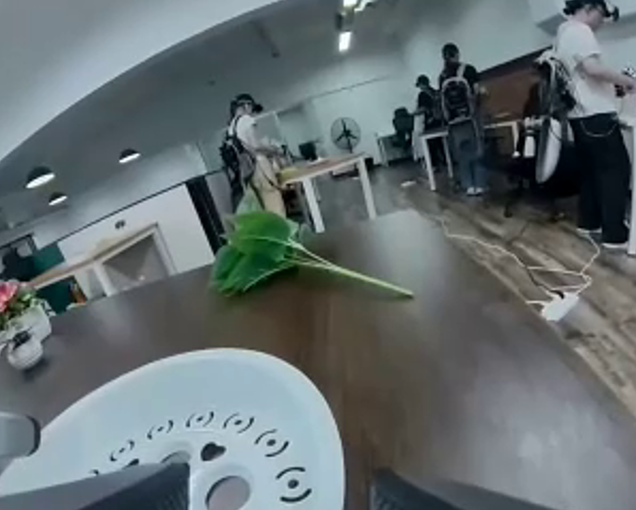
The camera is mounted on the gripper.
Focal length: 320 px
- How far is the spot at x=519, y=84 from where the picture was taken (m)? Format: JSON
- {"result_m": 3.24}
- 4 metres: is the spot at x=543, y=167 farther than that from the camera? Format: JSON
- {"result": false}
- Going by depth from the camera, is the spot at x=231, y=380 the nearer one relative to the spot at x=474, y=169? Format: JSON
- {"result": true}
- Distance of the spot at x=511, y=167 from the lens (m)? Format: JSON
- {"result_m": 2.65}
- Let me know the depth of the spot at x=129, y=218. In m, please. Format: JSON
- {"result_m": 2.78}
